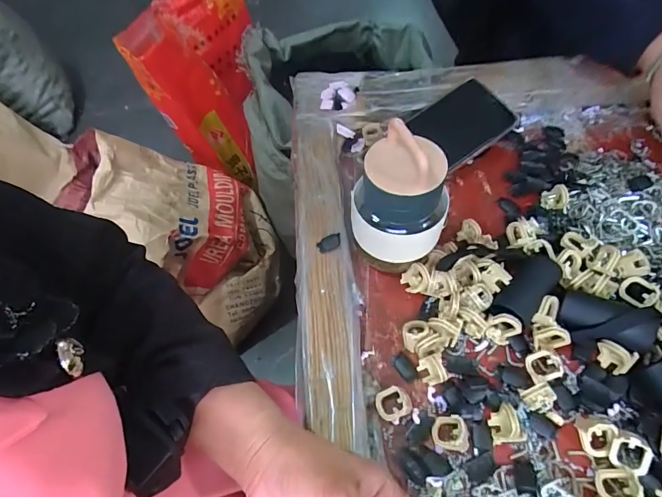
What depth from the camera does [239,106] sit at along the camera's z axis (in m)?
0.86

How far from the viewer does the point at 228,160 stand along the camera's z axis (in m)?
0.96

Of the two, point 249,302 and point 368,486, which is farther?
point 249,302

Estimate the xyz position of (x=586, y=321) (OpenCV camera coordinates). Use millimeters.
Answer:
(196, 56, 302)

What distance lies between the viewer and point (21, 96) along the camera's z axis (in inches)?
57.48

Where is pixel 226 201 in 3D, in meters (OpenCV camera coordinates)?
(-0.227, -0.101, 0.844)

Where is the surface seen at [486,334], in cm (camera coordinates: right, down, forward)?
(12.5, 6.9, 31.7)

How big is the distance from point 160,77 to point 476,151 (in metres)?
0.61

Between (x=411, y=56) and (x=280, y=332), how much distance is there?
723 millimetres

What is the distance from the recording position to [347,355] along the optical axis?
1.004 feet

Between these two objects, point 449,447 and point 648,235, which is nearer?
point 449,447

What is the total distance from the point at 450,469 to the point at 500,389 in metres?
0.07

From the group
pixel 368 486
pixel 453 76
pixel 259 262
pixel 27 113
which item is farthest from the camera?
pixel 27 113

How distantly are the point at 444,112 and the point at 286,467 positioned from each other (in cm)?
37.0

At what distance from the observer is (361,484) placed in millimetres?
226

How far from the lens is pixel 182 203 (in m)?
0.78

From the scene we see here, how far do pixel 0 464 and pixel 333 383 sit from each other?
204 millimetres

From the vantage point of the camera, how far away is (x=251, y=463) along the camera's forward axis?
0.23m

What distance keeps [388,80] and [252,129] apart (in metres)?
0.38

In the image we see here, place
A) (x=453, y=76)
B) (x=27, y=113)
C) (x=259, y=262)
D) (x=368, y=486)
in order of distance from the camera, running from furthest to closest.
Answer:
(x=27, y=113) > (x=259, y=262) > (x=453, y=76) > (x=368, y=486)

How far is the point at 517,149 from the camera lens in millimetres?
426

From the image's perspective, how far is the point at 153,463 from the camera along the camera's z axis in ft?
0.76

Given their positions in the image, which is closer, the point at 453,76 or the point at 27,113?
the point at 453,76
